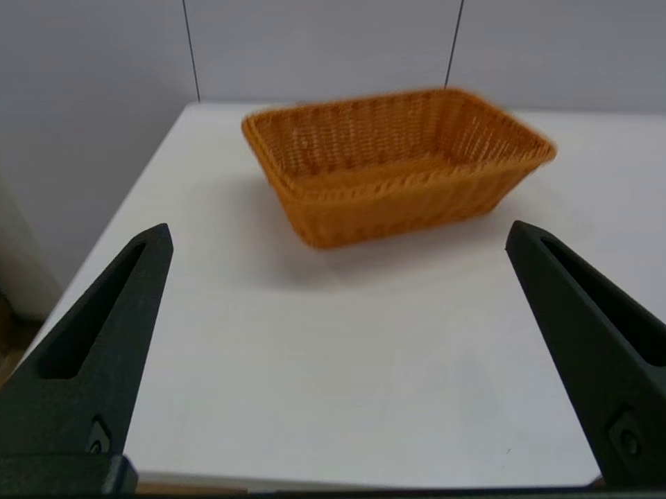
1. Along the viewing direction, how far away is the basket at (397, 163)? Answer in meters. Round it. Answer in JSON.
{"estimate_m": 0.60}
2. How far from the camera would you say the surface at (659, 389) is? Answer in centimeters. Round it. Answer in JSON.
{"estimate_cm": 7}
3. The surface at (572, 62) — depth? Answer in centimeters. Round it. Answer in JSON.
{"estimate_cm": 71}
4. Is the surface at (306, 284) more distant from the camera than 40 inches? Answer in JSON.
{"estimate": false}
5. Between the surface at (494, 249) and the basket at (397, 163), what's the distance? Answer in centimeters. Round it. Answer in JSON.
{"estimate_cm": 19}
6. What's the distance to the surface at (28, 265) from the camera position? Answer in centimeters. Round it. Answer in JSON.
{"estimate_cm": 105}
